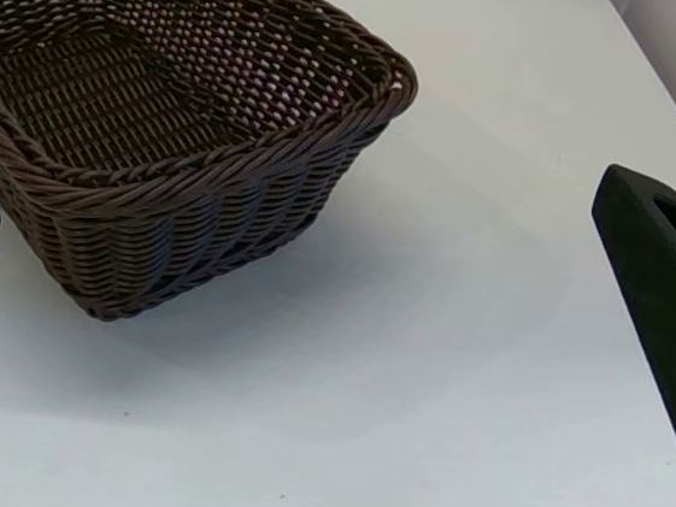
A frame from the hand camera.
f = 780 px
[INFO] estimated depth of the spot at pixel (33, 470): 34.0 cm
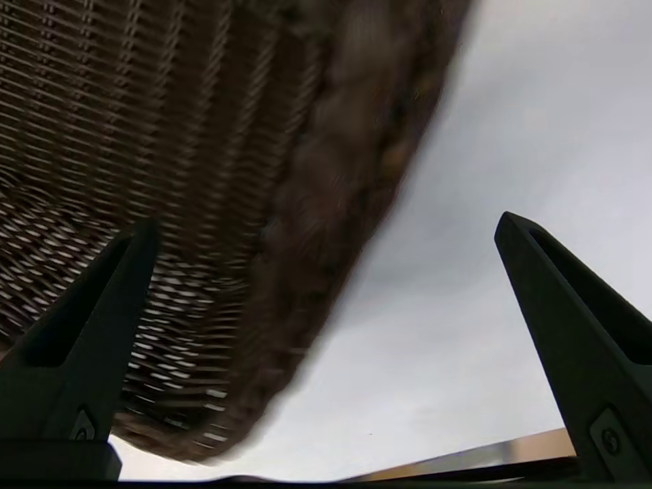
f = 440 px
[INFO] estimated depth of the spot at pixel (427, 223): 38.6 cm
